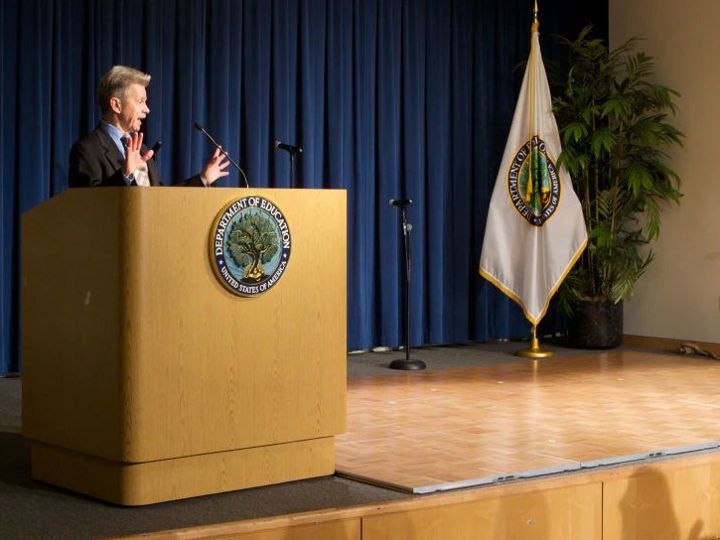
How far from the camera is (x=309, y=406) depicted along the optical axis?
2822 millimetres

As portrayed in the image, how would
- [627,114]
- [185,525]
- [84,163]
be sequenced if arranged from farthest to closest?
[627,114], [84,163], [185,525]

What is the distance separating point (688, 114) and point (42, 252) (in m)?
5.05

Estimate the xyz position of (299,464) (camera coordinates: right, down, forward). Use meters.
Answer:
(-0.18, 0.56, 2.84)

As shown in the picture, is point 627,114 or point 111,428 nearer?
point 111,428

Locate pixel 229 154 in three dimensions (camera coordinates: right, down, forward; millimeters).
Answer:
(-794, -706, 5973)

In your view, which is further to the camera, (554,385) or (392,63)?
(392,63)

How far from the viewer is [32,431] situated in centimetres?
291

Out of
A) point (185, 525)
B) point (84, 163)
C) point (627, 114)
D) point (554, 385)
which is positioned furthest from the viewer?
point (627, 114)

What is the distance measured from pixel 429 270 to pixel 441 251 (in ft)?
0.52

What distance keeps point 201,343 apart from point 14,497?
0.70 m

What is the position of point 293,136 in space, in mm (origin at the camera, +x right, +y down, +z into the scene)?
(-421, -846, 6196)

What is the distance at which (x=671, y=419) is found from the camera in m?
3.87

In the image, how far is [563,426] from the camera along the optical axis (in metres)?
3.72

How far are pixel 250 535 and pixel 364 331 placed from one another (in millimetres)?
4098

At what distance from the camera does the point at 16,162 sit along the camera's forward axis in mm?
5240

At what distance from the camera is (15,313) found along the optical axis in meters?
5.26

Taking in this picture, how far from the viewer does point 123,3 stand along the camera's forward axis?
18.1 ft

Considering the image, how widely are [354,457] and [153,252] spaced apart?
1021 millimetres

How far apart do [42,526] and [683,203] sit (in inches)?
211

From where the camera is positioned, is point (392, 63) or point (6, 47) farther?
point (392, 63)

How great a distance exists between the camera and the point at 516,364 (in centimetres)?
586

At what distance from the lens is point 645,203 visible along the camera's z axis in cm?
669
